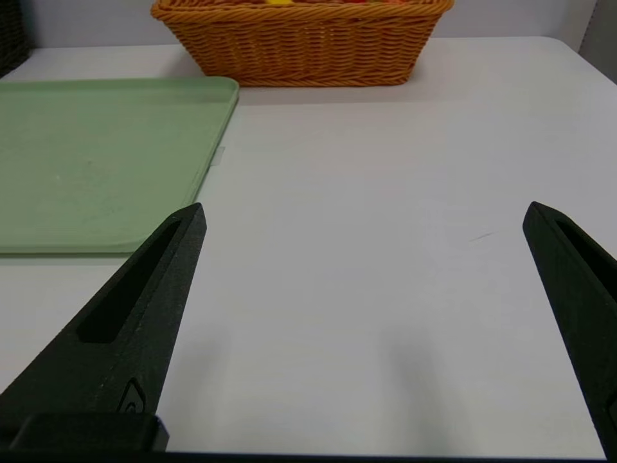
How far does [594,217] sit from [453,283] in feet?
0.396

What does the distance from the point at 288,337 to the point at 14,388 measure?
0.159 meters

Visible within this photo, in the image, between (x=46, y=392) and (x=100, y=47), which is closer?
(x=46, y=392)

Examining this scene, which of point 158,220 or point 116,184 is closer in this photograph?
point 158,220

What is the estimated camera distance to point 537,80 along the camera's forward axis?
0.442 meters

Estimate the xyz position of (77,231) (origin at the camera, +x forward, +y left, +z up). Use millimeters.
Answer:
(292, 158, 0)

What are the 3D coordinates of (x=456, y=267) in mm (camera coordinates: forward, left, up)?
(246, -89, -21)

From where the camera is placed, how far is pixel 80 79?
1.532 ft

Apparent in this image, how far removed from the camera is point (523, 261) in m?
0.245

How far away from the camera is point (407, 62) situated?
42.2 cm

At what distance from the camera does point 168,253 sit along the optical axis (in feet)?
0.318

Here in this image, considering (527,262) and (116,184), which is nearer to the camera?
(527,262)

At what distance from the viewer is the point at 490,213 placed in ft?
0.917

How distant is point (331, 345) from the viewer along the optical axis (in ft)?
0.695

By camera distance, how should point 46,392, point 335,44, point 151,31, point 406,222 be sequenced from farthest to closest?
point 151,31
point 335,44
point 406,222
point 46,392

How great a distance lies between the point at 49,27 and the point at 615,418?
0.734 meters

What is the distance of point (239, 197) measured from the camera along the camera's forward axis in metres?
0.311

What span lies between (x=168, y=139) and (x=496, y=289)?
300 mm

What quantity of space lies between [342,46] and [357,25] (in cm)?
2.8

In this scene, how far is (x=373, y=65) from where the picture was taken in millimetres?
425

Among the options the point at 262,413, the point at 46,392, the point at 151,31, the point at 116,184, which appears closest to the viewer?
the point at 46,392

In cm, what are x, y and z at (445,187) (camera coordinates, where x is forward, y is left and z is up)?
(30.5, -10.2, 3.3)

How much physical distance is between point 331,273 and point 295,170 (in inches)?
4.59
